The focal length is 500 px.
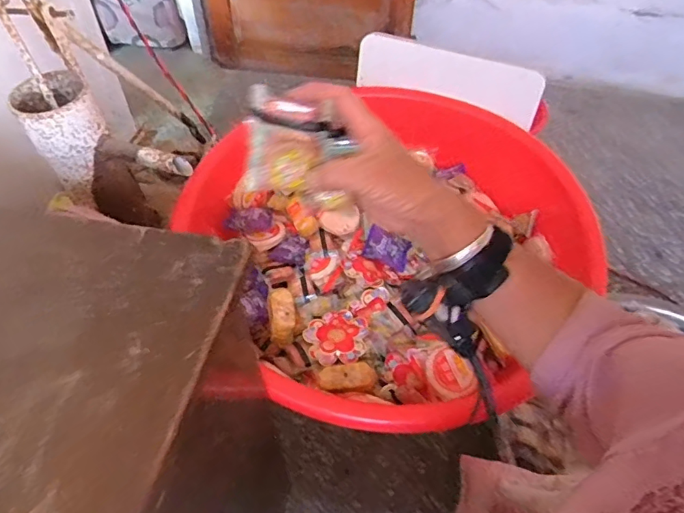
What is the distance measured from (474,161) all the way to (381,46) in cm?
27.1

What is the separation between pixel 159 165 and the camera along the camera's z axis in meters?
0.750

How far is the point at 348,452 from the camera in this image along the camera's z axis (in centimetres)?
103.3

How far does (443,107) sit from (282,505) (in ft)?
2.663

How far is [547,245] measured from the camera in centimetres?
81.0

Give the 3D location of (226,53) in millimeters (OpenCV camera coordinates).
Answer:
(-448, -784, 1945)

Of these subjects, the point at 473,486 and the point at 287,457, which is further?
the point at 287,457

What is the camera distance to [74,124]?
2.329ft

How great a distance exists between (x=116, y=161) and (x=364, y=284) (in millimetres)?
434

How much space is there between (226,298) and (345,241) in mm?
517

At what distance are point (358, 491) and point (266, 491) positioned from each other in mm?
181

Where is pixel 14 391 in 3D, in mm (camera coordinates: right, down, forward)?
(-218, 90, 335)

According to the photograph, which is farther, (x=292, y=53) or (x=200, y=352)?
(x=292, y=53)

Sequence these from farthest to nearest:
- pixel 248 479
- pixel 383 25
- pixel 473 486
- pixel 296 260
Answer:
pixel 383 25 → pixel 248 479 → pixel 296 260 → pixel 473 486

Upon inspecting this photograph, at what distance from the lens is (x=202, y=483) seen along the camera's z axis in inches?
37.36

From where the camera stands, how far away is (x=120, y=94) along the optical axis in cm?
121.4

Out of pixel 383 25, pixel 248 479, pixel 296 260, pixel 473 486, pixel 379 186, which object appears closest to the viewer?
pixel 379 186

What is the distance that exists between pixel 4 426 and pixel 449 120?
0.823 metres

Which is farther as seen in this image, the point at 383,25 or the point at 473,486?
the point at 383,25

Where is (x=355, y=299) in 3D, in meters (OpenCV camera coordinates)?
(0.022, 0.072, 0.835)

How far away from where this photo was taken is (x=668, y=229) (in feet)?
4.475

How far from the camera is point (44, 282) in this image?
15.17 inches

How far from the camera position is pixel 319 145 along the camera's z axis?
420mm
